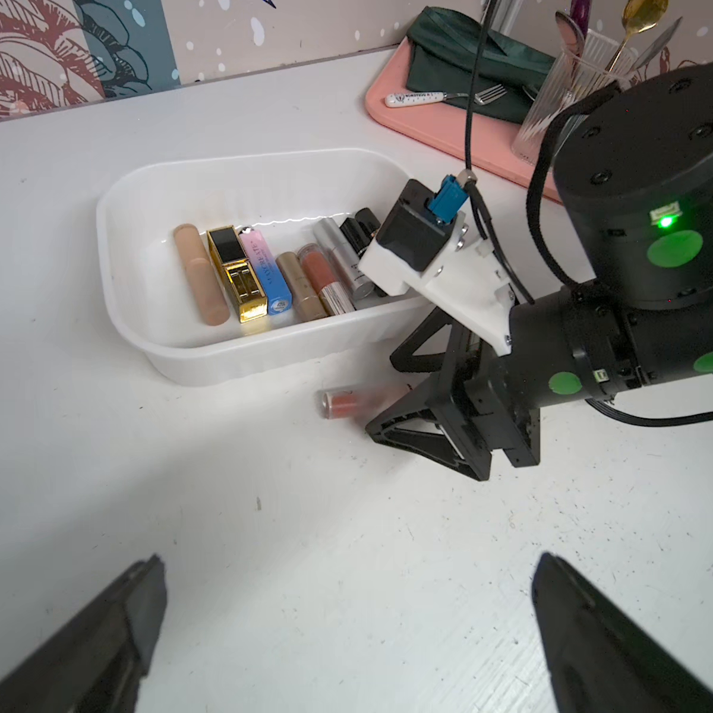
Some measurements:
If the gripper moves 24 cm in the direction it points, is it still short of the storage box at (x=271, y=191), or not? (Y/N)
Y

how much to move the arm left or right and up or down so it lines up with the storage box
Answer in cm.
left 6.7 cm, then up 4.5 cm

